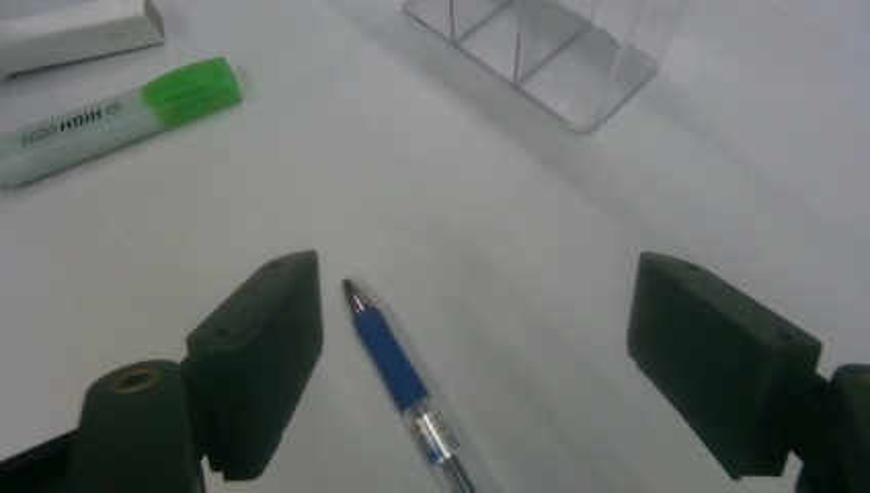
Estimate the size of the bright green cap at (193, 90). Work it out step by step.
Actual size ≈ 4.0 cm
Endpoints: (153, 106), (233, 75)
Size in the image = √((233 - 153)² + (106 - 75)²) = 86 px
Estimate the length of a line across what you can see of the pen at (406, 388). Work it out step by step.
Actual size ≈ 1.1 cm
Endpoints: (392, 396), (421, 380)
Size in the image = √((421 - 392)² + (396 - 380)²) = 33 px
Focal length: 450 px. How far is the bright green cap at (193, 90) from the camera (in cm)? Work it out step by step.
Distance = focal length × actual size / size in the image = 450 × 4.0 / 86 = 20.9 cm
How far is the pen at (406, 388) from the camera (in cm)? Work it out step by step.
Distance = focal length × actual size / size in the image = 450 × 1.1 / 33 = 15.0 cm
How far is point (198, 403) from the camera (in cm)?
6.4
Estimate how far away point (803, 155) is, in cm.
18.8
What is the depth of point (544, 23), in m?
0.208
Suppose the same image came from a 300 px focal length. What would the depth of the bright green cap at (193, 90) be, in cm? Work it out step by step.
Distance = focal length × actual size / size in the image = 300 × 4.0 / 86 = 14.0 cm
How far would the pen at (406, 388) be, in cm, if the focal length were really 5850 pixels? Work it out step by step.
Distance = focal length × actual size / size in the image = 5850 × 1.1 / 33 = 195.0 cm
